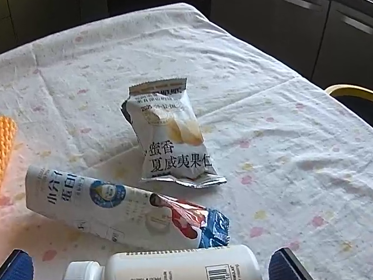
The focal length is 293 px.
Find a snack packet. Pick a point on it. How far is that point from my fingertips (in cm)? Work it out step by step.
Where the fingertips would meet: pixel (146, 250), depth ≈ 13.1 cm
Snack packet: pixel (173, 141), depth ≈ 19.3 cm
Ahead = object depth − fingertip depth = 19.3 − 13.1 = 6.2 cm
Right of the fingertips ≈ 1.8 cm
Down from the fingertips ≈ -5.6 cm
Total distance = √(ahead² + right² + down²) = √(6.2² + 1.8² + (-5.6)²) = 8.5 cm
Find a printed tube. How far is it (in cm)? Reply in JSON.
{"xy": [121, 207], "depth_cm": 15.9}
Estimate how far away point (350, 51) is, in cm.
59.2
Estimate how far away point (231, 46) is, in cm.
36.1
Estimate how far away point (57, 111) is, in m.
0.26
